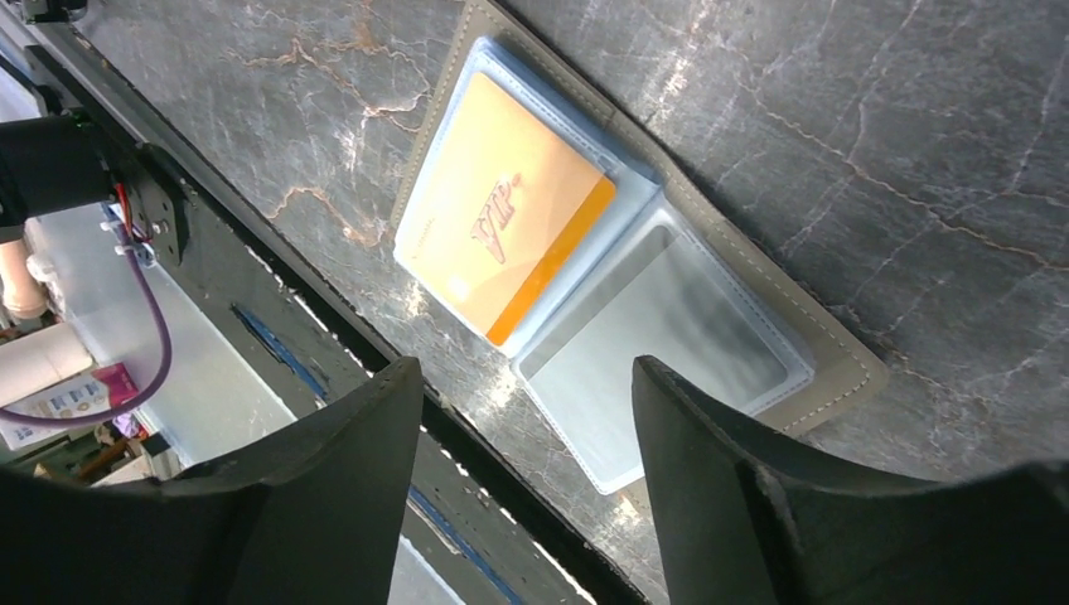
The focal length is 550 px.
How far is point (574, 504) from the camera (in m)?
0.245
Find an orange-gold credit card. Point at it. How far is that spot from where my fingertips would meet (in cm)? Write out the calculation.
Where the fingertips would meet: at (527, 367), depth: about 14.9 cm
Orange-gold credit card: at (509, 204), depth: about 17.4 cm
Ahead = object depth - fingertip depth = 17.4 - 14.9 = 2.5 cm
Right of the fingertips: about -0.6 cm
Down from the fingertips: about -4.9 cm
Distance = sqrt(ahead^2 + right^2 + down^2) = sqrt(2.5^2 + (-0.6)^2 + (-4.9)^2) = 5.5 cm
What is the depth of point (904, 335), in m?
0.135
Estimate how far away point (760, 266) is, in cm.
15.0
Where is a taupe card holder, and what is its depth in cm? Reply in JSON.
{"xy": [847, 368], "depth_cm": 14.6}
